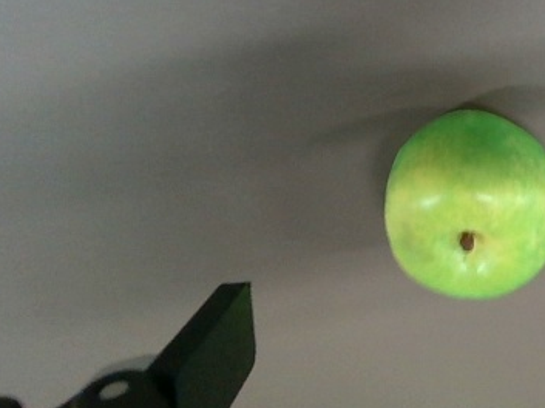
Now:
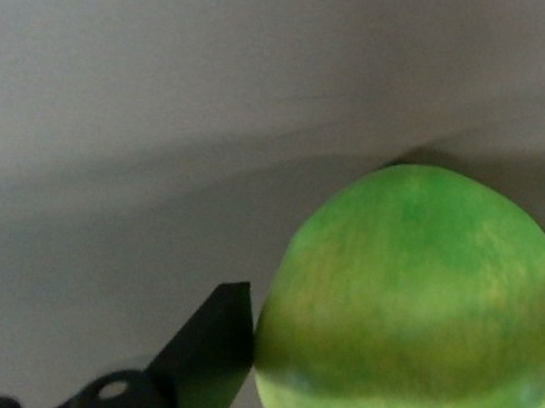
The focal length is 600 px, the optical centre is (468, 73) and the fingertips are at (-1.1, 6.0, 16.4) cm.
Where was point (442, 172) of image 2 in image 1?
[489, 114]
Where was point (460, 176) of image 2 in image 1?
[500, 116]
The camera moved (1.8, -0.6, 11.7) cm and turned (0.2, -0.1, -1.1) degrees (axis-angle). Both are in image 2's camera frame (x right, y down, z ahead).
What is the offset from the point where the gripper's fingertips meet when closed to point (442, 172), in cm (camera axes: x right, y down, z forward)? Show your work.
Same point in image 1: (489, 114)
Lens distortion: small
With the camera's turn undone = (489, 114) rotated by (-0.2, 0.1, 1.1) degrees = (489, 117)
Shift in y = 117 - 172 = -55 px
Pixels from centre = 117 - 73 = 44 px
Depth = (focal length × move down - pixels from centre × move ahead) / shift = (600 × (-0.6) - 44 × 11.7) / (-55) = (-360 - 514.8) / (-55) = -874.8 / (-55) = 15.9 cm
Right of the camera = (x - centre x) × depth / focal length = (442 - 468) × 15.9 / 600 = -0.7 cm
Down from the camera = (y - centre y) × depth / focal length = (172 - 73) × 15.9 / 600 = 2.6 cm
From the fingertips = (right, down, depth) - fingertips = (-0.7, 2.6, 15.9) - (-1.1, 6.0, 16.4) = (0.4, -3.4, -0.5) cm
Between the fingers? no
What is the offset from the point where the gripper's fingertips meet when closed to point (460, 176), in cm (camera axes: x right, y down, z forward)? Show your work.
Same point in image 1: (500, 116)
Lens distortion: small
With the camera's turn undone = (500, 116) rotated by (-0.2, 0.1, 1.1) degrees = (500, 119)
Shift in y = 119 - 176 = -57 px
Pixels from centre = 119 - 73 = 46 px
Depth = (focal length × move down - pixels from centre × move ahead) / shift = (600 × (-0.6) - 46 × 11.7) / (-57) = (-360 - 538.2) / (-57) = -898.2 / (-57) = 15.8 cm
Right of the camera = (x - centre x) × depth / focal length = (460 - 468) × 15.8 / 600 = -0.2 cm
Down from the camera = (y - centre y) × depth / focal length = (176 - 73) × 15.8 / 600 = 2.7 cm
From the fingertips = (right, down, depth) - fingertips = (-0.2, 2.7, 15.8) - (-1.1, 6.0, 16.4) = (0.9, -3.3, -0.6) cm
Between the fingers? no
